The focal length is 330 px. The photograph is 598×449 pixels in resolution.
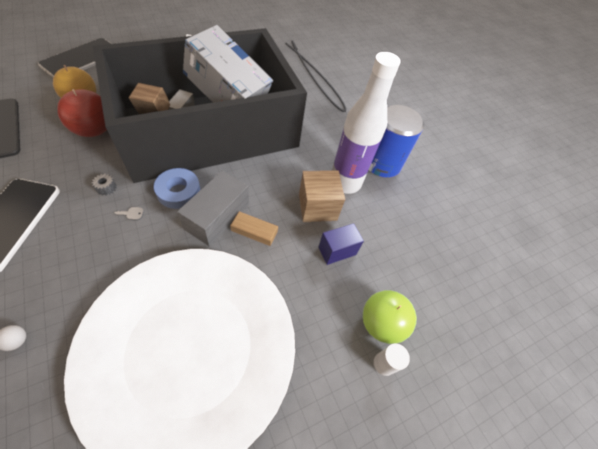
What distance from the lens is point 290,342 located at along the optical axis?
16.41 inches

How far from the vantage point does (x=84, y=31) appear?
0.760 m

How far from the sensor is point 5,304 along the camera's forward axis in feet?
1.390

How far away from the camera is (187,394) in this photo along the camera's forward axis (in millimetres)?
388

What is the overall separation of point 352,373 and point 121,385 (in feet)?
0.914

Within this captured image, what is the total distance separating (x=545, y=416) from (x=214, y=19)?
1.031 metres

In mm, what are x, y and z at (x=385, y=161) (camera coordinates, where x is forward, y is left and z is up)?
(576, -151, 111)

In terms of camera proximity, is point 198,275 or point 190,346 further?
point 198,275

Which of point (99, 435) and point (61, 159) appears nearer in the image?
point (99, 435)

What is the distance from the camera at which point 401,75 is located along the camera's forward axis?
0.804 m

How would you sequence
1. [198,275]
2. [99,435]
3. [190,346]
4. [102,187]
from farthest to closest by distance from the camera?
[102,187]
[198,275]
[190,346]
[99,435]

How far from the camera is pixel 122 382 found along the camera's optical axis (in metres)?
0.387

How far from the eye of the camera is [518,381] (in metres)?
0.441

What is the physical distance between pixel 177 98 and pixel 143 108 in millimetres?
69

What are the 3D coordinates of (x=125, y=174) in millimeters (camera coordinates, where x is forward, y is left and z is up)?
(554, 291, 84)

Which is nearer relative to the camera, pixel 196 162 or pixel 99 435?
pixel 99 435

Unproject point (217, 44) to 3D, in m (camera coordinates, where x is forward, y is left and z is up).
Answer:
(0.523, 0.130, 0.286)

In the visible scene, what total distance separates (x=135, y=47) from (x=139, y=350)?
1.583ft

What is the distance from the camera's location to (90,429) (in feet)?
1.145

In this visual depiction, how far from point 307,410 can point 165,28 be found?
87.6 cm

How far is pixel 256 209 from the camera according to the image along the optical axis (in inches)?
21.43

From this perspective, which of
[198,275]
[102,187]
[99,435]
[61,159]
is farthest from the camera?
[61,159]

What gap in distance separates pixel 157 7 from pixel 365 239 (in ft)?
2.668
